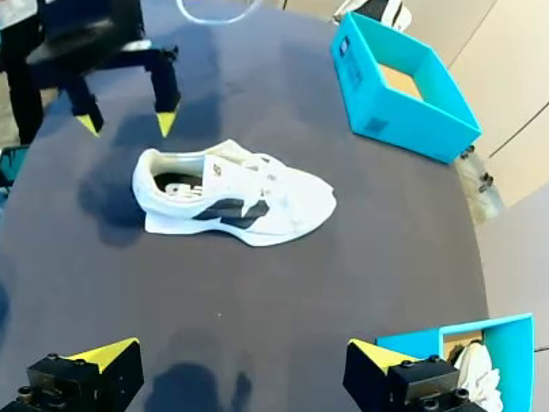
### The shoe: how wide? Tell me briefly.
123mm wide.

### What's the z-distance of the shoe from the camera? Tell me briefly.
338mm or so.

